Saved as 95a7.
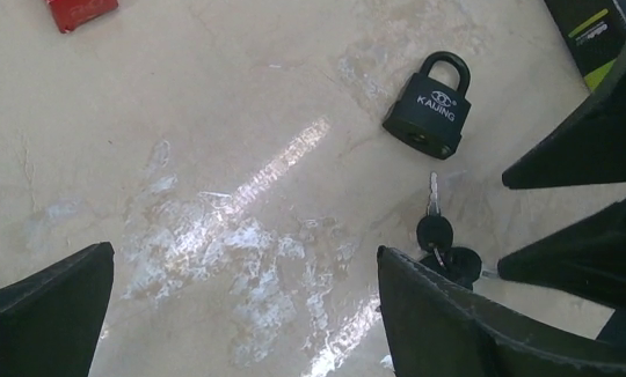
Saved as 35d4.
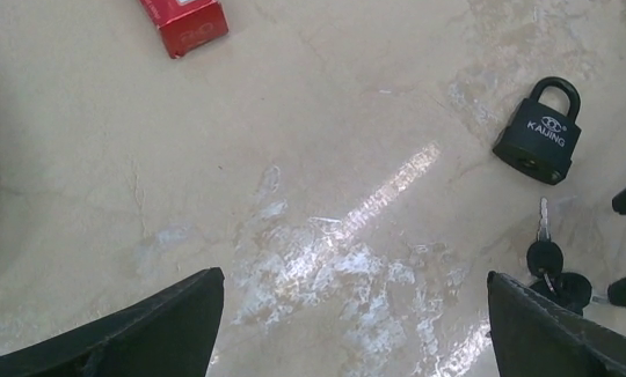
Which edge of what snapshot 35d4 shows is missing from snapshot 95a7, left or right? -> left
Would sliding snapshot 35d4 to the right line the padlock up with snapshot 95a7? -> no
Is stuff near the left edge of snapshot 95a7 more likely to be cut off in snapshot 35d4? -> no
